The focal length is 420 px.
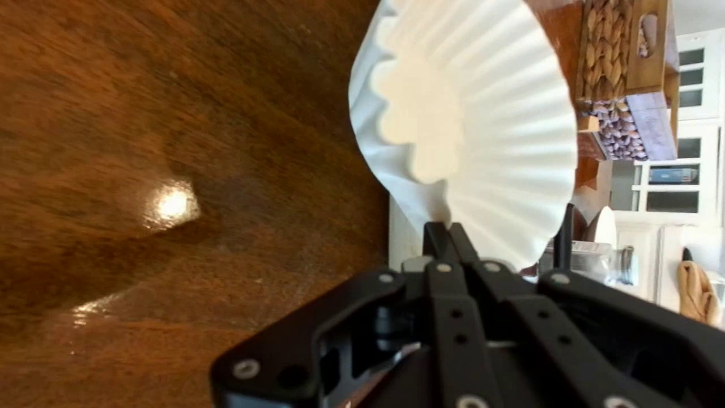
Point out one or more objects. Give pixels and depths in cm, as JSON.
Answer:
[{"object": "rolling pin", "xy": [401, 238], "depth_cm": 26.7}, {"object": "filter", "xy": [498, 124], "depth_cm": 19.9}]

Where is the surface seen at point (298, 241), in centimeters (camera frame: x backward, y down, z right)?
(-23.0, 2.0, -3.7)

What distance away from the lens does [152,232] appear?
170 mm

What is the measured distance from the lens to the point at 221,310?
0.195 m

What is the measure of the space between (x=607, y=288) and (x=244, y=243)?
6.07 inches

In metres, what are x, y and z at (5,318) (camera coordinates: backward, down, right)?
(-0.135, 0.037, -0.117)

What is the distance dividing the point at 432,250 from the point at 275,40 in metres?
0.141

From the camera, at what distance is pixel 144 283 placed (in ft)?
0.552

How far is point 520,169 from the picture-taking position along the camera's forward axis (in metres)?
0.205

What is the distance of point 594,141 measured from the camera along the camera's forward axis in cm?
79.7

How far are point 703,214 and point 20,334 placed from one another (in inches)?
102.53

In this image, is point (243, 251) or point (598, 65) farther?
point (598, 65)

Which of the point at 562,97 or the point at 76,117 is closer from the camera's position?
the point at 76,117

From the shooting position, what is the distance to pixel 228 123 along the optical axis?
0.640ft

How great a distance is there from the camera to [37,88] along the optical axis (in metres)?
0.140

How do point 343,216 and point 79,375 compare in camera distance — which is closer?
point 79,375

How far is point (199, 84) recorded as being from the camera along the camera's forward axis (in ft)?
0.603

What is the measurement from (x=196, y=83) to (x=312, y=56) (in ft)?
0.248
